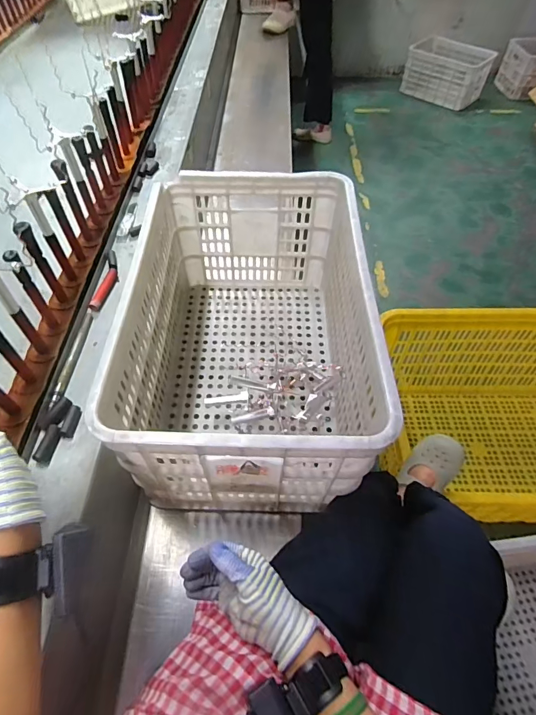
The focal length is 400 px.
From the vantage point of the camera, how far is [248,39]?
7.023ft

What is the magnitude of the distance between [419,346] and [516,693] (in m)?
1.003

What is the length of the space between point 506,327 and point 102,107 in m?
1.418

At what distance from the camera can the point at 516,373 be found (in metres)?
1.669

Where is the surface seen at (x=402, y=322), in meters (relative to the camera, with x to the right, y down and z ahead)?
(0.461, -0.124, 1.405)

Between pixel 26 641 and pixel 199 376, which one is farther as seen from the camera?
pixel 199 376

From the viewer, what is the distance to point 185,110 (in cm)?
114.6

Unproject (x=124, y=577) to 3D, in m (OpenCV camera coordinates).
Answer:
(-0.215, 0.327, 0.607)

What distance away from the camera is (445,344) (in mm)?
1509

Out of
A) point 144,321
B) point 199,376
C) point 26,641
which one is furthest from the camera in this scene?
point 199,376

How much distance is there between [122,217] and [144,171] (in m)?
0.177

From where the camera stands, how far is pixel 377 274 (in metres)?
2.190

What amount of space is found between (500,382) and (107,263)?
1606 mm

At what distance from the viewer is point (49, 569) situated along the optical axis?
1.143 feet

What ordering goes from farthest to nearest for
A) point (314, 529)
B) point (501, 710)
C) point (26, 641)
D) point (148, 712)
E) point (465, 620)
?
point (501, 710) > point (314, 529) > point (465, 620) > point (148, 712) > point (26, 641)

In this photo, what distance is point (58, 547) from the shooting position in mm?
352

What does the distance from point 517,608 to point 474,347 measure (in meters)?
0.834

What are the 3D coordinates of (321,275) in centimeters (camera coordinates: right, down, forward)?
(12.4, -19.3, 93.7)

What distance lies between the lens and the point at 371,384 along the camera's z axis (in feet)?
1.712

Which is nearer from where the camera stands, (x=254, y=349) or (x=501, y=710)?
(x=254, y=349)

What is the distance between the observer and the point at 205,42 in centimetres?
148.7

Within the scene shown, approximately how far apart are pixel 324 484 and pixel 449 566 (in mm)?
176

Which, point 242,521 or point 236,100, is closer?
point 242,521
